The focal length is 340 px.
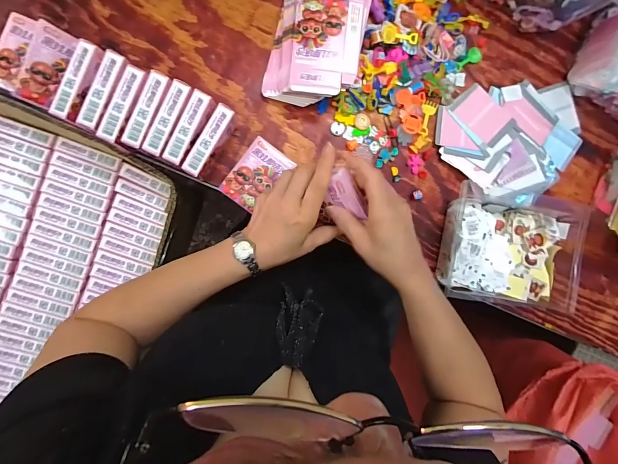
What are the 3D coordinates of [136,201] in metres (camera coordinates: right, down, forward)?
(-0.260, -0.046, 0.514)

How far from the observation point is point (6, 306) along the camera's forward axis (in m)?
0.493

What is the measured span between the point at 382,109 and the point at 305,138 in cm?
12.3

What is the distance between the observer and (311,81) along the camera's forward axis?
1.427ft

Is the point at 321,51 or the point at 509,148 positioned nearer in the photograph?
the point at 321,51

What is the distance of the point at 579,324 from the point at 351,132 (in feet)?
1.630

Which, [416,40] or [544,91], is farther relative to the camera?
[544,91]

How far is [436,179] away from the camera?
1.719 feet

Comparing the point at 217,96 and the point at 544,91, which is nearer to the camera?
the point at 217,96

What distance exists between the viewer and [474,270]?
1.683 ft

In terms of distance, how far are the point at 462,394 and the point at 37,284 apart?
59.0 centimetres

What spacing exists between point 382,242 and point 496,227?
266 millimetres

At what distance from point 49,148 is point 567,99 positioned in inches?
31.41

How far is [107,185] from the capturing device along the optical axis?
0.505 meters

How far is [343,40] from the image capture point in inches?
17.07

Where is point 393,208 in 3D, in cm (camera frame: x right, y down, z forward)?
(8.9, -2.5, 35.6)

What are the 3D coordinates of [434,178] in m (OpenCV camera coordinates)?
(0.193, -0.083, 0.523)

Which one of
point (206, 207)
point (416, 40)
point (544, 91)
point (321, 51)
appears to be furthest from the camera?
point (206, 207)

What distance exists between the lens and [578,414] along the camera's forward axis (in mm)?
467

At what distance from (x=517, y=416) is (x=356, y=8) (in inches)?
24.73

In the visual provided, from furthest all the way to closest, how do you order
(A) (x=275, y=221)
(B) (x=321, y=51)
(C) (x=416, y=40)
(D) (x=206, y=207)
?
(D) (x=206, y=207), (C) (x=416, y=40), (B) (x=321, y=51), (A) (x=275, y=221)

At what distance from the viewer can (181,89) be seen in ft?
1.327

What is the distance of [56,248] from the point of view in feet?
1.626
